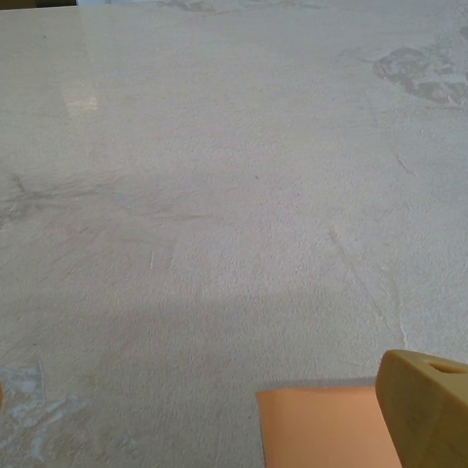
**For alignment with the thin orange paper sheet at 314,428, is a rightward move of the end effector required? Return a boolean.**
true

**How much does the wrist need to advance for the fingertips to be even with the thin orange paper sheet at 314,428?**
0.028m

